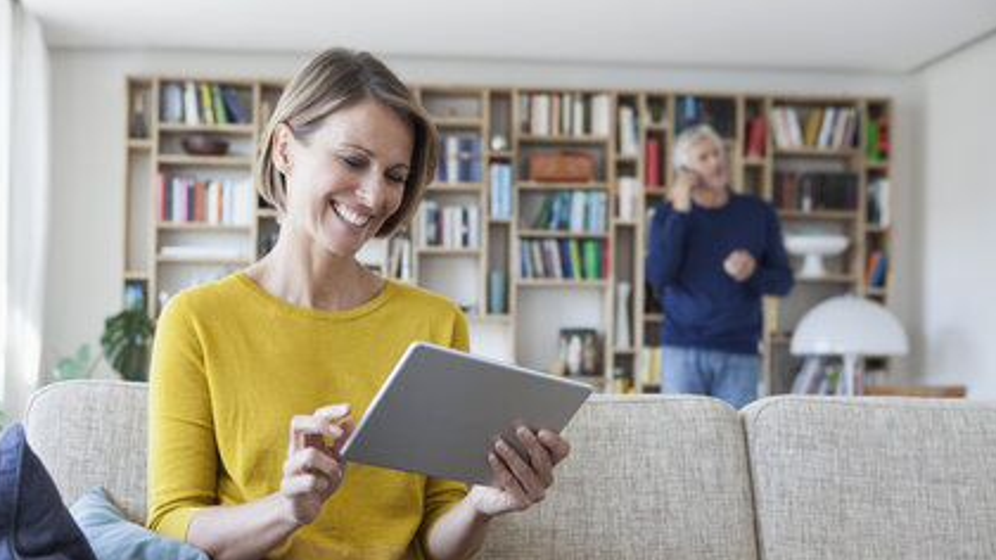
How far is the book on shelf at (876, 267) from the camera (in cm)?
647.3
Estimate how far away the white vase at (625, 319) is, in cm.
640.6
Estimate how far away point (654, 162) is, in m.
6.37
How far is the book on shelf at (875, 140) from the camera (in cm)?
646.1
